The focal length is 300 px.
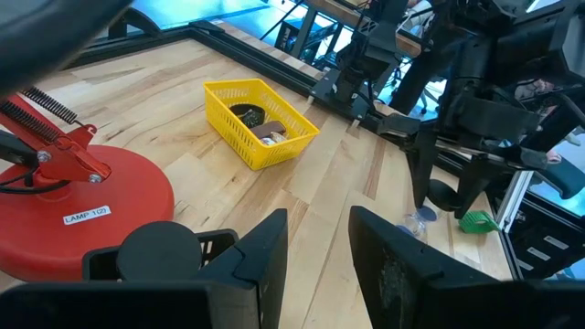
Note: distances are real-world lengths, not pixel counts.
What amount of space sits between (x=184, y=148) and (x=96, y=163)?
156 millimetres

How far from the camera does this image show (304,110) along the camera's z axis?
0.60 m

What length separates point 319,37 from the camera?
8.083 feet

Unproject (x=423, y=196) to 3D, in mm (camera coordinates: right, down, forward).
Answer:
(153, 34, 348)

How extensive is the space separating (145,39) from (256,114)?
0.929 feet

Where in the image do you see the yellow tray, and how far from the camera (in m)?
(260, 123), 0.478 m

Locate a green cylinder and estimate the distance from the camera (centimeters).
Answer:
(475,222), 47.2 centimeters

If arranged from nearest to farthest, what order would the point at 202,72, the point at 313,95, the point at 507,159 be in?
the point at 507,159 < the point at 202,72 < the point at 313,95

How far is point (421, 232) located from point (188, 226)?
29.2cm

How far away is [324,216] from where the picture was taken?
0.40m

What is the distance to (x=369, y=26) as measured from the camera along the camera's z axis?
531 mm

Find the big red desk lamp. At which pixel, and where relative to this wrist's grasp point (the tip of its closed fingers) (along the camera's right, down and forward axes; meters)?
(87, 196), offset (-0.197, 0.007, 0.154)

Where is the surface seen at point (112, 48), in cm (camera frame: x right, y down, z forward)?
(-30.3, -19.8, 48.9)

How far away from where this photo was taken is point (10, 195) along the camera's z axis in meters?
0.24

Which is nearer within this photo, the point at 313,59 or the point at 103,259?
the point at 103,259

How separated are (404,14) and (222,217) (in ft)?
1.52

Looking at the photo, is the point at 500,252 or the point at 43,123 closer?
the point at 43,123

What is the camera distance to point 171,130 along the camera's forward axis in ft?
1.35

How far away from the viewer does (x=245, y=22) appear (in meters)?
3.31

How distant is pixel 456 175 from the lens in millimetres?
616
